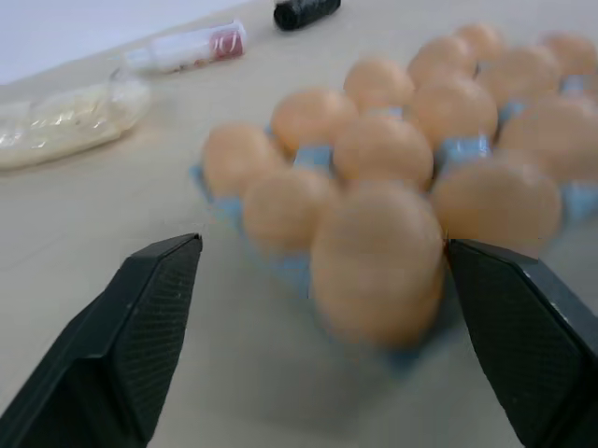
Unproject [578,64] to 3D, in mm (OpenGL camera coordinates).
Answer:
(129, 74, -168)

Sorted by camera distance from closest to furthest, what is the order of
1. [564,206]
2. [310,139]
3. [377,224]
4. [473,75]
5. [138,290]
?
[138,290] < [377,224] < [564,206] < [310,139] < [473,75]

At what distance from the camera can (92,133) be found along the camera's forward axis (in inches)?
11.95

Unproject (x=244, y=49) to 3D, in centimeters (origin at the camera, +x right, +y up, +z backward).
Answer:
(-6.8, 21.9, -45.7)

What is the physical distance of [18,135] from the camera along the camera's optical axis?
30.2cm

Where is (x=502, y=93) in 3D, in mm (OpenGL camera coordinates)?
(85, 55, -152)

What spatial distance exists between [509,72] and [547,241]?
89 mm

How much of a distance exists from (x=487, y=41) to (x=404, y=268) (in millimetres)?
172

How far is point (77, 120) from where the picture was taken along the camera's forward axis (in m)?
0.31

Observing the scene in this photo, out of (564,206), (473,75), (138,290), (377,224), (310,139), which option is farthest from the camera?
(473,75)

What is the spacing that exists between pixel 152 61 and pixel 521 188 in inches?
17.73

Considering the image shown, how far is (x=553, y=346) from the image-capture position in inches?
2.39

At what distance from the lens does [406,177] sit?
11.1 cm

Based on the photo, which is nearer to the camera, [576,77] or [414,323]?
[414,323]

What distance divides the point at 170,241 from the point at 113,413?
42 millimetres

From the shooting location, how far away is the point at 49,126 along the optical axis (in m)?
0.30

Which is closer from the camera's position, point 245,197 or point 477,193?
point 477,193

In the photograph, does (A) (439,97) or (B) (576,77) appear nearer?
(A) (439,97)

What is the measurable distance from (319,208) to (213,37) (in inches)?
15.88

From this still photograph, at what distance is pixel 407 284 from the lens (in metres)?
0.08

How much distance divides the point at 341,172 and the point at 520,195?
0.05 m

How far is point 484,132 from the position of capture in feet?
0.43

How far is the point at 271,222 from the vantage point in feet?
0.37
